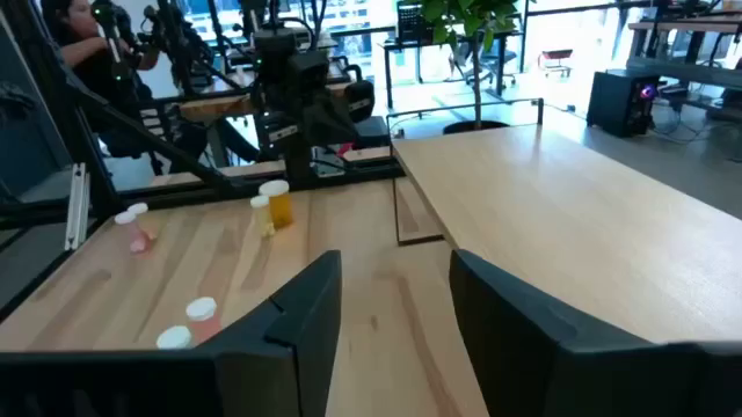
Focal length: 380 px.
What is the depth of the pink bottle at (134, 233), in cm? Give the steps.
Physical size ≈ 6.8 cm
Endpoints: (123, 212), (144, 252)
Size in pixels = √((144 − 123)² + (252 − 212)²) = 45 px
Depth = focal length × physical size / size in pixels = 380 × 6.8 / 45 = 57.4 cm
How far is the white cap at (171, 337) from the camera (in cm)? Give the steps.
Physical size ≈ 2.8 cm
Endpoints: (158, 337), (190, 337)
Size in pixels = 190 − 158 = 32 px
Depth = focal length × physical size / size in pixels = 380 × 2.8 / 32 = 33.2 cm
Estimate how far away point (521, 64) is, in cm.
460.8
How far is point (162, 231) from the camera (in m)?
0.627
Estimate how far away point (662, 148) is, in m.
2.818
